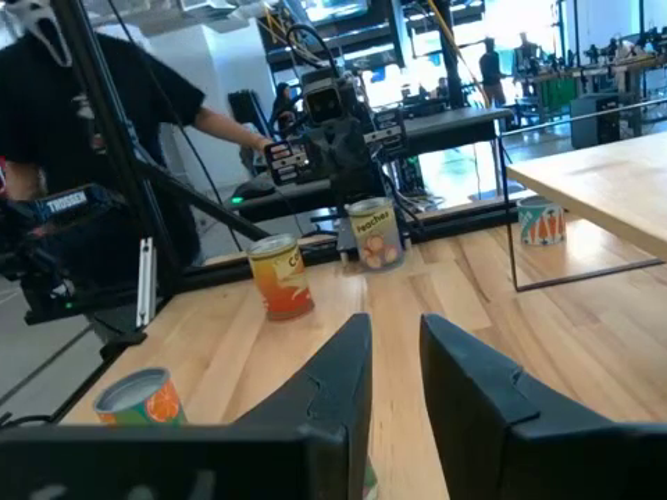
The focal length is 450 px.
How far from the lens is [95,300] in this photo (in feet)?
2.73

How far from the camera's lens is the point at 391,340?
0.48 m

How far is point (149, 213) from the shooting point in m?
0.75

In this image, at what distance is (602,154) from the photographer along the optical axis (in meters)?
0.41

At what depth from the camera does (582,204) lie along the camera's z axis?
302mm

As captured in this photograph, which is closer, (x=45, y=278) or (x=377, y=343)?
(x=377, y=343)

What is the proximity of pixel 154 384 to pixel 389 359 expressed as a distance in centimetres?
21.9

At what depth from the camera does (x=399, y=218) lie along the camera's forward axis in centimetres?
77.0

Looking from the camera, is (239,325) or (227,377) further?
(239,325)

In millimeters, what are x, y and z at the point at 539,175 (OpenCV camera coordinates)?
(184, -66, 391)

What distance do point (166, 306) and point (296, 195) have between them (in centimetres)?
47.4

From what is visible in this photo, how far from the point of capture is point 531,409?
60 millimetres

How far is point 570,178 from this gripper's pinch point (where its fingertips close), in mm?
319

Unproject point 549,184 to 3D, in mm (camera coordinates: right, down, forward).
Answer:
(176, -54, 356)

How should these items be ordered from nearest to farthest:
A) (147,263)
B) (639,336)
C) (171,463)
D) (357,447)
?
1. (171,463)
2. (357,447)
3. (639,336)
4. (147,263)

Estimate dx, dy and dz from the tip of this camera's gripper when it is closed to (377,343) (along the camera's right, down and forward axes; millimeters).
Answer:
(31, 82, 376)

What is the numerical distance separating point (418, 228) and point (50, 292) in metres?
0.66

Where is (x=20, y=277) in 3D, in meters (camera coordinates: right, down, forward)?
(-0.529, 0.046, 0.787)

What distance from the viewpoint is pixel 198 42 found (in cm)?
440.9

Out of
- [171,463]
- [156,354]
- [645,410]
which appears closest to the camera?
[171,463]

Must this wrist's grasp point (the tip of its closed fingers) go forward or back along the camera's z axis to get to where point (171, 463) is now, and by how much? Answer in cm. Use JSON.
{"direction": "back", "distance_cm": 7.2}

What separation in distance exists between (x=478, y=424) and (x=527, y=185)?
379mm

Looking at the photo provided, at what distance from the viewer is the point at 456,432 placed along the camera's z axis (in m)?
0.08

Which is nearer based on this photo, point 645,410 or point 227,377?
point 645,410

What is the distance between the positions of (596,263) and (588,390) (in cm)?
24.3

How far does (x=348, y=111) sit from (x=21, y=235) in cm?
57.7

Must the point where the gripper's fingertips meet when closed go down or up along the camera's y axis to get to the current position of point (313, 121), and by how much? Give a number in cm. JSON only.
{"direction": "up", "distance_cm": 18.6}
